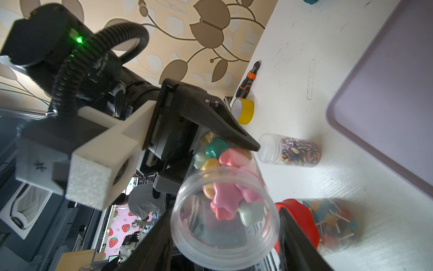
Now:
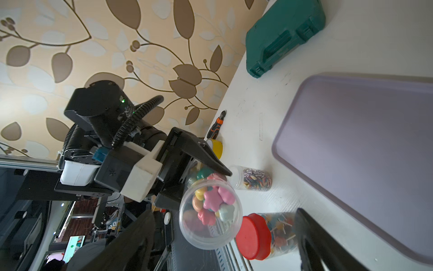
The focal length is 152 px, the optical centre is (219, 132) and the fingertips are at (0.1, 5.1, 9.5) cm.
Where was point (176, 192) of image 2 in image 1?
[183, 170]
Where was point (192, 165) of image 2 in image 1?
[202, 133]
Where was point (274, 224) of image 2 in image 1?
[322, 216]
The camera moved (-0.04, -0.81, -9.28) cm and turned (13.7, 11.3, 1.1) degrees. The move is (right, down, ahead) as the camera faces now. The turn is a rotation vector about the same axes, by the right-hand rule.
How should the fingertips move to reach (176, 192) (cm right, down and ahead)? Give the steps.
Match in image 1: (183, 170)
Lens distortion: small
Without the rotation = (183, 170) rotated by (-13.7, -11.3, -1.1) degrees = (145, 218)
Shift in x = 145 - 176 = -31 px
Pixels from centre = 145 - 219 = -74 px
Depth = (focal length · move right - pixels from centre · move ahead) / shift = (152 · (-0.04) - (-74) · (-9.28)) / (-31) = (-6.08 - 686.72) / (-31) = -692.8 / (-31) = 22.3 cm
Right of the camera ≈ -6.4 cm
Down from the camera ≈ 8.2 cm
Offset = (right, down, depth) - fingertips = (-6.4, 8.2, 22.3) - (0.1, 5.1, 9.5) = (-6.5, 3.1, 12.8) cm
Between the fingers? no
